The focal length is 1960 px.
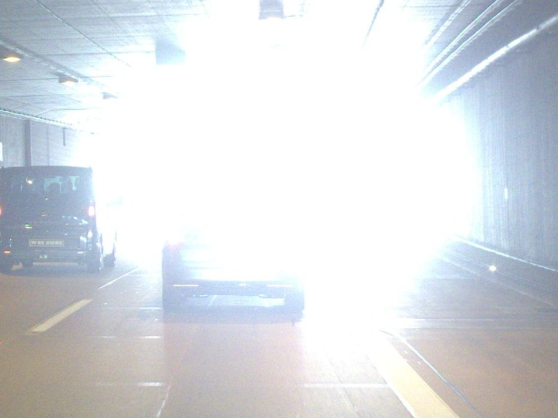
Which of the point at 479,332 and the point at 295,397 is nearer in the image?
the point at 295,397

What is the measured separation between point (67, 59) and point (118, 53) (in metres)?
2.69

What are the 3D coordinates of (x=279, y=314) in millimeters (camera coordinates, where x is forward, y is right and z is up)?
(24686, 6, -1325)

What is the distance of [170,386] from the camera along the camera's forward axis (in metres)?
15.5

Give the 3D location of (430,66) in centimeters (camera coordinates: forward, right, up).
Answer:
(5794, 446, 418)

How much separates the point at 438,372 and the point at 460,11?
2454 centimetres

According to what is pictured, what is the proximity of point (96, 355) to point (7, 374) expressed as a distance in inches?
81.3

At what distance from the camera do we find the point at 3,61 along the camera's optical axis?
5066cm

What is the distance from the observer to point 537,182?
37.9 meters

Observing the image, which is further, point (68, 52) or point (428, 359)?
point (68, 52)

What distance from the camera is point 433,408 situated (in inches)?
558

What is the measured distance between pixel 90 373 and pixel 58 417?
3.15 metres

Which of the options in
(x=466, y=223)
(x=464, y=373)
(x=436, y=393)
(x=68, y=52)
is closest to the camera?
(x=436, y=393)

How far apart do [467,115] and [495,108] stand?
10.2 m

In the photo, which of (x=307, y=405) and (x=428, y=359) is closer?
(x=307, y=405)

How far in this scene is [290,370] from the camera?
17044mm

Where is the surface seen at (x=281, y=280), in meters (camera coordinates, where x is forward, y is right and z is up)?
(22.90, 0.02, -0.84)

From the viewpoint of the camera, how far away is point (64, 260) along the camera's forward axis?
112 ft

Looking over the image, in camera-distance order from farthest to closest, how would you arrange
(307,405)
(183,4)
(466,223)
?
(466,223) > (183,4) > (307,405)

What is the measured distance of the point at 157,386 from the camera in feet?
50.7

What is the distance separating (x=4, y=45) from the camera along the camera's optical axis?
1800 inches

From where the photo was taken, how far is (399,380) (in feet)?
52.9

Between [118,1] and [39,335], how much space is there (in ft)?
53.3
